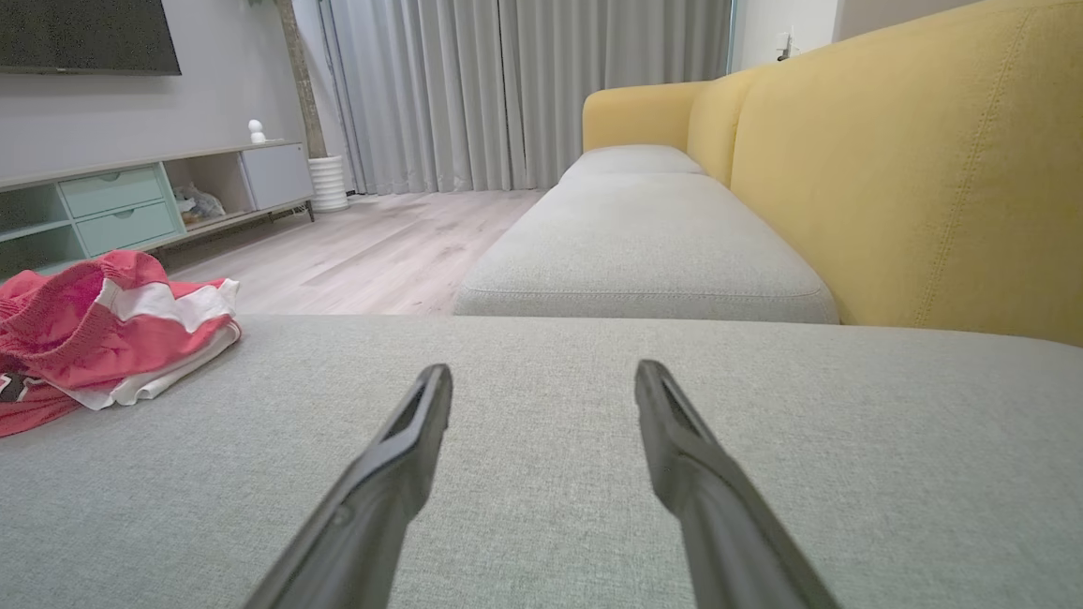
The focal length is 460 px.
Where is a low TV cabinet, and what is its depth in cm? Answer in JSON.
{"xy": [115, 203], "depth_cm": 184.1}
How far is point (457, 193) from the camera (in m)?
3.767
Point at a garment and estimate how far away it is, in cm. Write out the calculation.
Position in the image: (78, 334)
Edges: (63, 271), (98, 410)
Size in pixels = √((98 − 63)² + (410 − 271)²) = 143 px
Real size ≈ 11.2 cm
Distance = focal length × real size ÷ size in pixels = 460 × 11.2 ÷ 143 = 36.0 cm
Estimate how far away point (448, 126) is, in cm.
369.3
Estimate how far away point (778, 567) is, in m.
0.060
